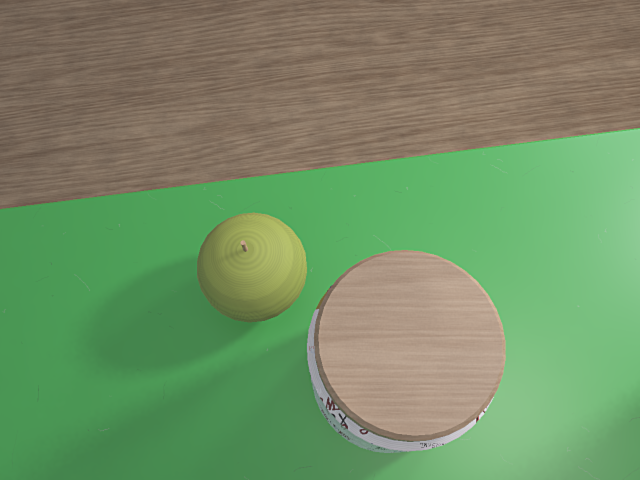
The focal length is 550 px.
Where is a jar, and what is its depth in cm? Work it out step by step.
Location: (405, 352)
Edges: (396, 251), (416, 450)
Size in the image = √((416 − 396)² + (450 − 251)²) = 200 px
Real size ≈ 8.4 cm
Depth = focal length × real size ÷ size in the image = 550 × 8.4 ÷ 200 = 23.1 cm
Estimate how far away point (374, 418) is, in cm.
21.5
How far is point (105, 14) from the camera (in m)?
1.608
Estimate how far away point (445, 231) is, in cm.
36.0
